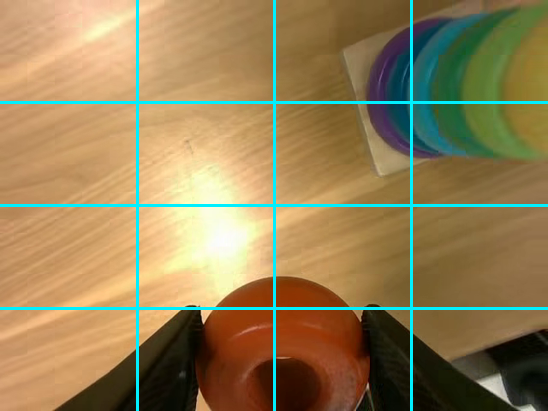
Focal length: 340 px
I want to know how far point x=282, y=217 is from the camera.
Roughly 24.9 cm.
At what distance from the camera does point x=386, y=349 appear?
About 6.4 cm from the camera.
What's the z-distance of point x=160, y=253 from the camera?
25.5 cm or so.
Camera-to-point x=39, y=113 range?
22.3 cm from the camera.
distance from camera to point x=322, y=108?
22.6 cm or so.
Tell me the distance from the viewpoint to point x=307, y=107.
Depth: 22.6 cm.
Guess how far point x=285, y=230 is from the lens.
Maybe 25.2 cm.
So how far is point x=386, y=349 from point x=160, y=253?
About 22.0 cm apart.
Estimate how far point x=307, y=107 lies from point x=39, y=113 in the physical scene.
approx 18.0 cm
